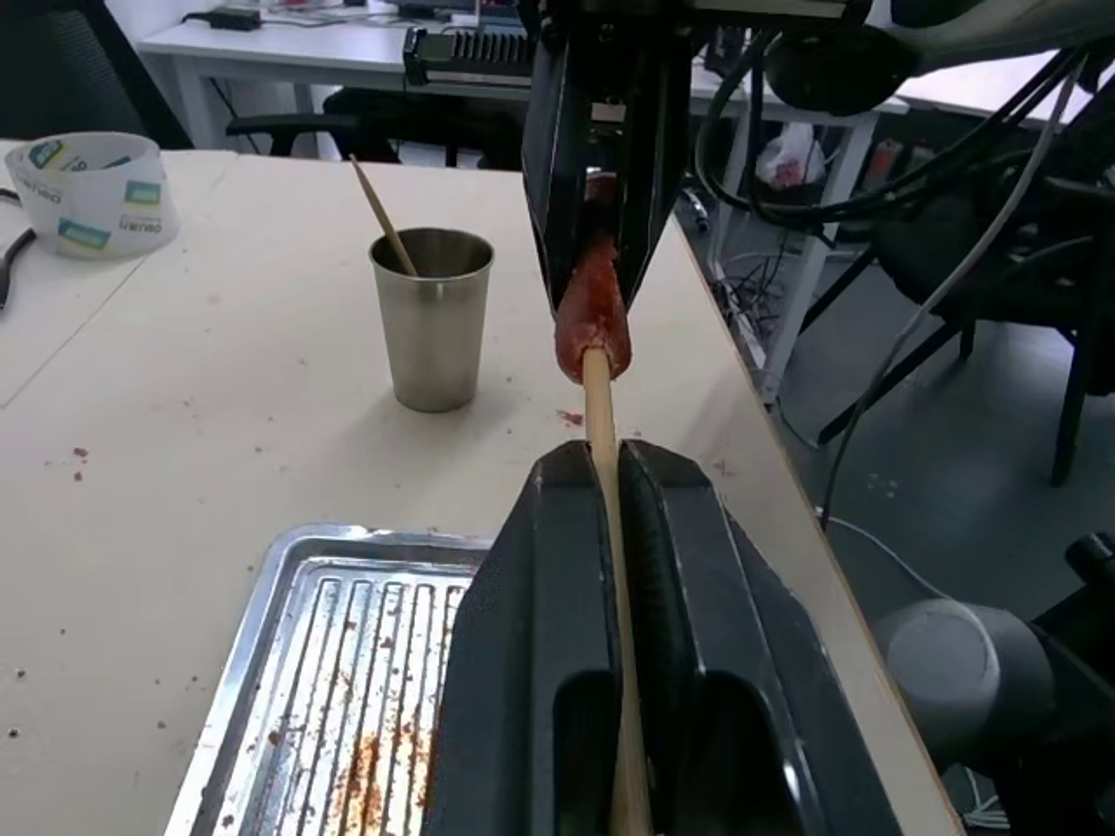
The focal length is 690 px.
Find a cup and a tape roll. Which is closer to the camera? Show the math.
Cup: pixel (432, 317), depth ≈ 34.6 cm
Tape roll: pixel (87, 194), depth ≈ 49.2 cm
Comparison: 34.6 < 49.2
Closer: cup
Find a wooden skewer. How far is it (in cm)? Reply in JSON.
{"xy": [601, 427], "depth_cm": 10.3}
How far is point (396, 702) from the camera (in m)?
0.238
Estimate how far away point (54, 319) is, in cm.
43.0
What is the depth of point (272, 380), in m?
0.389
